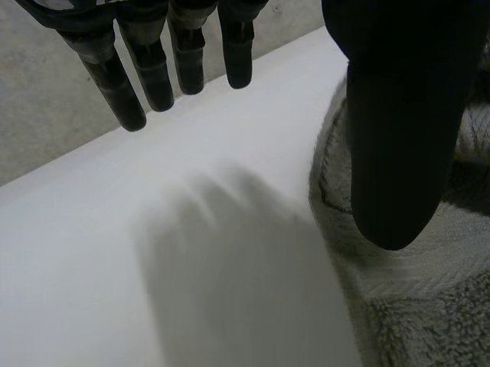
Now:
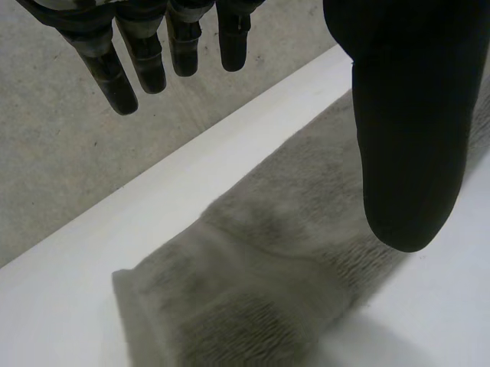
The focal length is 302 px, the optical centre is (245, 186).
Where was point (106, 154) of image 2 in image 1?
[97, 92]
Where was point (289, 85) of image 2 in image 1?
[306, 43]
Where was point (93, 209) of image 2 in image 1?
[79, 150]
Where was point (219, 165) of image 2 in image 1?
[217, 116]
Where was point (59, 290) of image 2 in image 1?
[28, 227]
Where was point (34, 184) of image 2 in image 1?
[15, 114]
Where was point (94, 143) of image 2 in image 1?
[85, 78]
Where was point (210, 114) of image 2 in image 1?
[215, 64]
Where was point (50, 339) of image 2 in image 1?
[9, 275]
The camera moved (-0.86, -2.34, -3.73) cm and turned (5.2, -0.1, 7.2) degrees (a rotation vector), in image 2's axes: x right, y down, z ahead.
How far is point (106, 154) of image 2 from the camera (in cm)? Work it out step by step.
Match in image 1: (97, 92)
Lens distortion: small
With the camera's turn undone = (97, 92) rotated by (-5.2, 0.1, -7.2) degrees = (92, 140)
Shift in x = 92 − 106 = -14 px
Pixels from centre = 92 − 245 = -153 px
Depth = (focal length × move right − pixels from centre × move ahead) / shift = (302 × (-0.86) − (-153) × (-3.73)) / (-14) = (-259.72 − 570.69) / (-14) = -830.41 / (-14) = 59.3 cm
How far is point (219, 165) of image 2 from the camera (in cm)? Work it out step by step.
Match in image 1: (217, 116)
Lens distortion: small
With the camera's turn undone = (217, 116) rotated by (-5.2, 0.1, -7.2) degrees = (211, 148)
Shift in y = 148 − 165 = -17 px
Pixels from centre = 148 − 186 = -38 px
Depth = (focal length × move down − pixels from centre × move ahead) / shift = (302 × (-2.34) − (-38) × (-3.73)) / (-17) = (-706.68 − 141.74) / (-17) = -848.42 / (-17) = 49.9 cm
